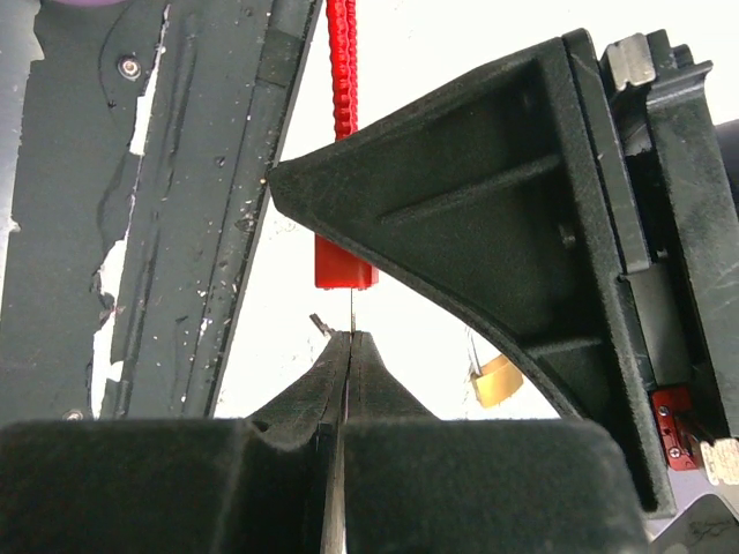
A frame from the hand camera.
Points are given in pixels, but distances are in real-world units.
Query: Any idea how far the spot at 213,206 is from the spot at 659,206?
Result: Straight line: 29.0 centimeters.
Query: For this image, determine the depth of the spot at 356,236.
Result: 12.3 centimeters.
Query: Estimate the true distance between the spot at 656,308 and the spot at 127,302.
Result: Close to 31.8 centimeters.
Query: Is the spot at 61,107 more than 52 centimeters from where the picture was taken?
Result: no
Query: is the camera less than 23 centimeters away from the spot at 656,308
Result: yes
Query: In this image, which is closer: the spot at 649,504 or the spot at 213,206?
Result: Should be the spot at 649,504.
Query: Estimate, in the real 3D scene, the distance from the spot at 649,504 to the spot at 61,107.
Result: Just about 32.9 centimeters.
